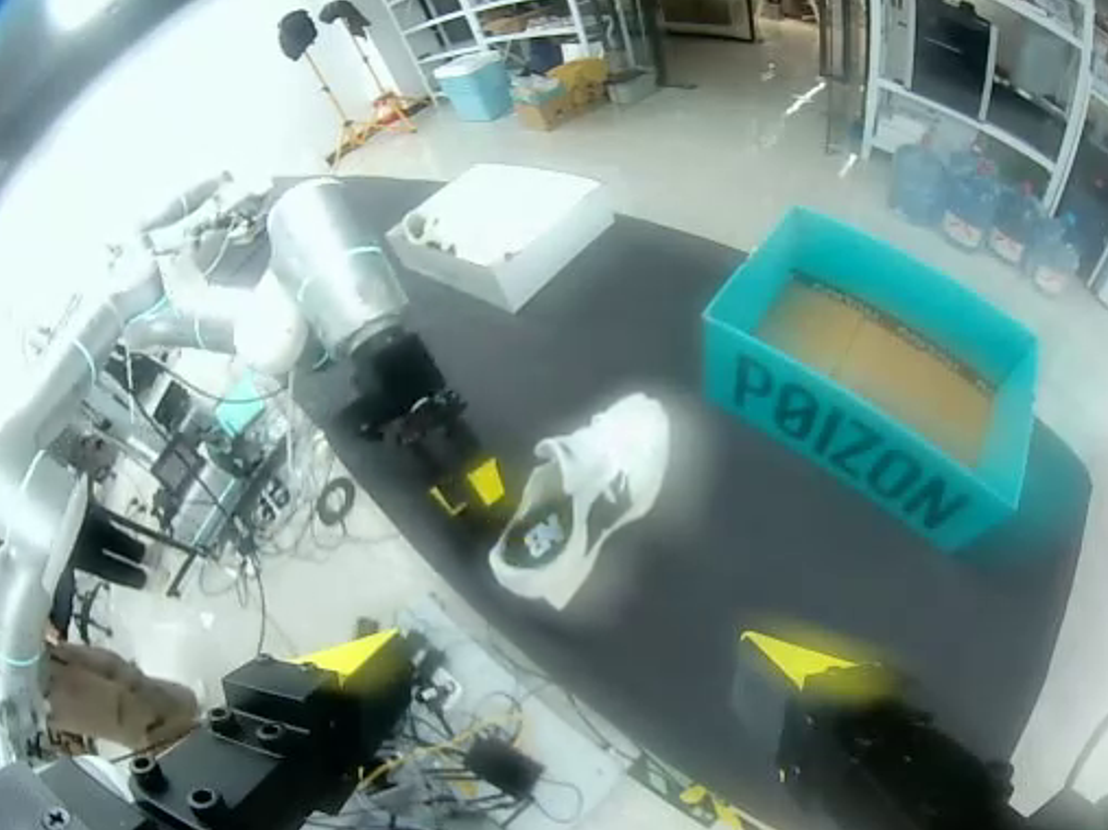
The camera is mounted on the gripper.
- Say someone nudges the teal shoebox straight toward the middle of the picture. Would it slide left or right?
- Left
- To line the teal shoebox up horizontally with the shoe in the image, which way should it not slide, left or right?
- Right
